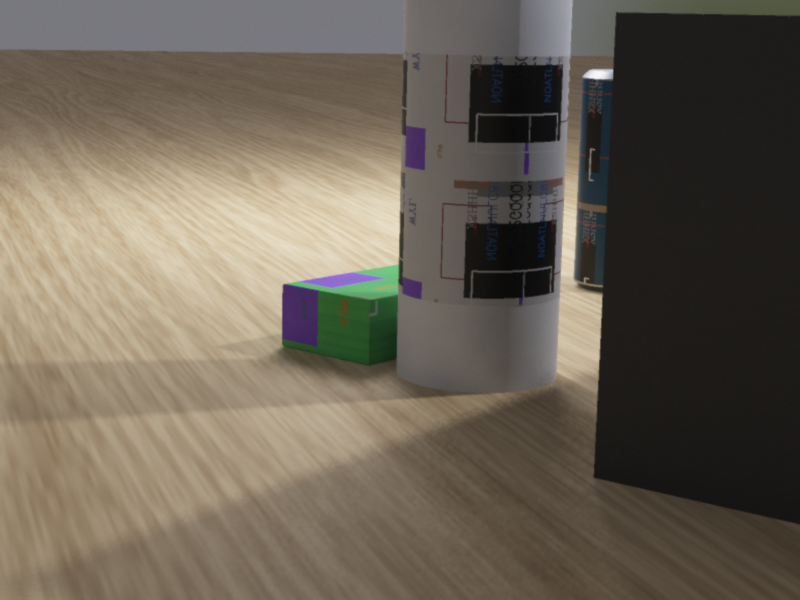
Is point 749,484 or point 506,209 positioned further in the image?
point 506,209

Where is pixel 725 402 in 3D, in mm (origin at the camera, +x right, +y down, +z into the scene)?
(113, 36, 528)

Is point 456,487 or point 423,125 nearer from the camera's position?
point 456,487

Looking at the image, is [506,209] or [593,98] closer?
[506,209]

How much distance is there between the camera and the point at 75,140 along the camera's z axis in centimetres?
184.8

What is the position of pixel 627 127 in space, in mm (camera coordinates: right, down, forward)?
(80, -61, 535)

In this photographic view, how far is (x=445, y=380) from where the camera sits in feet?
2.25

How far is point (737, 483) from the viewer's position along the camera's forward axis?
0.53m

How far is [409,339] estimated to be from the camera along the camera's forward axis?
69.8 centimetres

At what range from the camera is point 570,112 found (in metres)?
2.54

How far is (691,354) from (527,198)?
16.0 centimetres

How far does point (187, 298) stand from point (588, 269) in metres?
0.24

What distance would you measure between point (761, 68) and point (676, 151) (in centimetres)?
4.2

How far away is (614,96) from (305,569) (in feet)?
0.66

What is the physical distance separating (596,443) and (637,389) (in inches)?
1.10

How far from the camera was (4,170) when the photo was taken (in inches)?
59.60

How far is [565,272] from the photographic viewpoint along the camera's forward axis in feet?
3.28

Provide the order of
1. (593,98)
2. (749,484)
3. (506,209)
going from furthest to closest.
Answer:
(593,98) > (506,209) > (749,484)

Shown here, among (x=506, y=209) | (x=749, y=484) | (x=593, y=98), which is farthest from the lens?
(x=593, y=98)

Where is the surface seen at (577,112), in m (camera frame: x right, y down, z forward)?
(0.297, -0.314, 2.541)

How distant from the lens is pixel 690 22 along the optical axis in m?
0.52

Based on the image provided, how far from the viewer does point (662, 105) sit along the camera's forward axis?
20.71 inches

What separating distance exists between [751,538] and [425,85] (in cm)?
26.3
